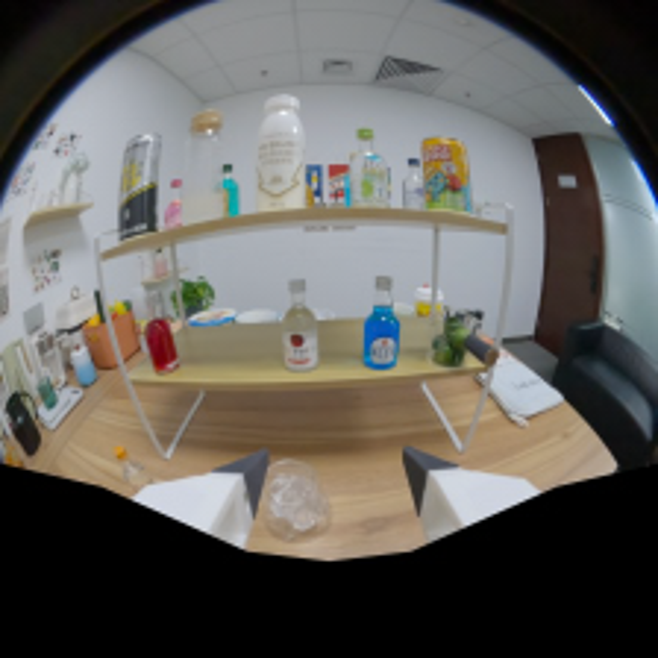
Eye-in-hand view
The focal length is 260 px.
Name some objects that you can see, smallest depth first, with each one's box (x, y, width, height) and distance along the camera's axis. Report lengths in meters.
- yellow beverage can: [420, 138, 53, 74]; 0.201 m
- white milk bottle: [256, 94, 50, 118]; 0.209 m
- glass jar with cork lid: [182, 109, 41, 117]; 0.211 m
- clear glass liquor bottle: [350, 129, 41, 80]; 0.212 m
- black beverage can: [118, 132, 44, 109]; 0.216 m
- clear plastic cup: [264, 458, 65, 82]; 0.229 m
- clear glass liquor bottle: [282, 279, 38, 94]; 0.263 m
- red bottle: [144, 294, 35, 79]; 0.263 m
- blue liquor bottle: [364, 276, 36, 94]; 0.264 m
- clear glass liquor bottle: [402, 159, 24, 50]; 0.306 m
- two-tier shelf rack: [94, 203, 420, 255]; 0.324 m

